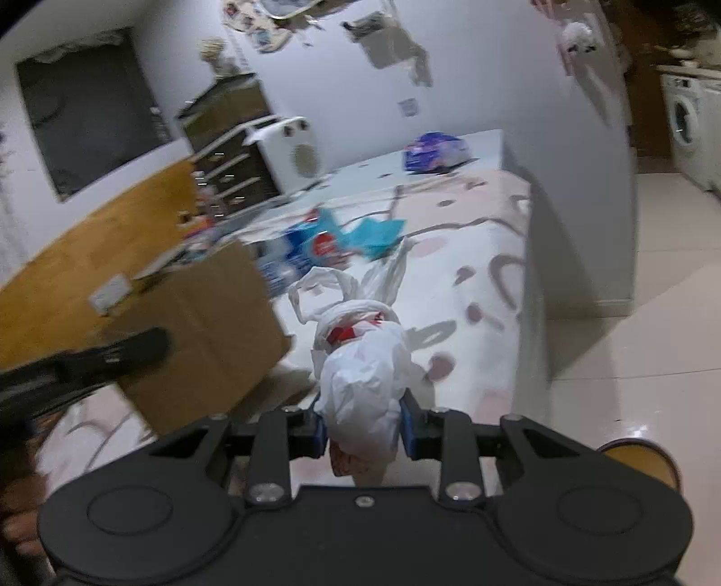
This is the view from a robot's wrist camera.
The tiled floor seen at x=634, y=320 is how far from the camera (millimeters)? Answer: around 982 millimeters
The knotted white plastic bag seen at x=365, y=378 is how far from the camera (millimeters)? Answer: around 112 millimeters
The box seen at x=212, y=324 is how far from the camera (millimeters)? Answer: around 204 millimeters
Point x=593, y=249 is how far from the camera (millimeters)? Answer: around 946 millimeters
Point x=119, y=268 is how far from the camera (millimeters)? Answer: around 1041 millimeters
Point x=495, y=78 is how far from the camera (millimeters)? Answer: around 744 millimeters
